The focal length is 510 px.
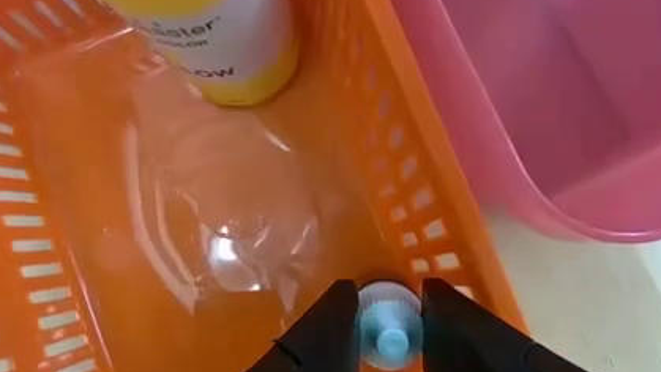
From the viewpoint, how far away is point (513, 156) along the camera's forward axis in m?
0.08

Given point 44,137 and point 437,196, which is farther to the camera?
point 44,137

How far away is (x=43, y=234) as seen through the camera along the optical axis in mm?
145

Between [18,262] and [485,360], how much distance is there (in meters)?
0.12

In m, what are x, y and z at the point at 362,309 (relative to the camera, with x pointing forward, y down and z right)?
(0.098, 0.024, 0.006)

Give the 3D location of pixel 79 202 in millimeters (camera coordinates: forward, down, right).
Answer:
(151, 5, -72)

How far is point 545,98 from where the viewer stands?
0.15 meters

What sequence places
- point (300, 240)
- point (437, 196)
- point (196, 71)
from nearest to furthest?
point (437, 196) → point (196, 71) → point (300, 240)

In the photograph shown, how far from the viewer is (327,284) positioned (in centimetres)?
14.3

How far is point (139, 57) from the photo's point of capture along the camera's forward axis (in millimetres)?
154

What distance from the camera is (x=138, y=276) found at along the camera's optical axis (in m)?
0.15

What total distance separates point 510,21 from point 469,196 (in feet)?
0.27

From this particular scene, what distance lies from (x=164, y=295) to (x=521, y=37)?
126 millimetres

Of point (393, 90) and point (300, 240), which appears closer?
point (393, 90)

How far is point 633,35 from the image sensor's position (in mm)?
146

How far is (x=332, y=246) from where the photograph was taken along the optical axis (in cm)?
14.3

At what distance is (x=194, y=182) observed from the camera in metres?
0.15

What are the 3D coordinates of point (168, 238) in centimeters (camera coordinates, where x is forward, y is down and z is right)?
(14.8, 1.5, -4.6)

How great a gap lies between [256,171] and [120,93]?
46 mm

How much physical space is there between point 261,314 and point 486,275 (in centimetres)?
7.5

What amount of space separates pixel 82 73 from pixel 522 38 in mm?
128

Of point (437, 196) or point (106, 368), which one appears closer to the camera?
point (437, 196)

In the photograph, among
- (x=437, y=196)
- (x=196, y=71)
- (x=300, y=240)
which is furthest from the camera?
(x=300, y=240)
